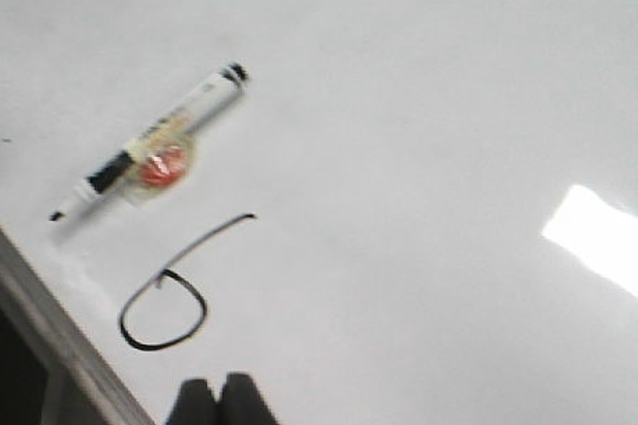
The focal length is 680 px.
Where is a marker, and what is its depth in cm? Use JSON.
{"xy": [220, 89], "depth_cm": 40.8}
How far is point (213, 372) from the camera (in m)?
0.36
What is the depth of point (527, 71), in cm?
35.3
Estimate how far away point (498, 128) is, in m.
0.35
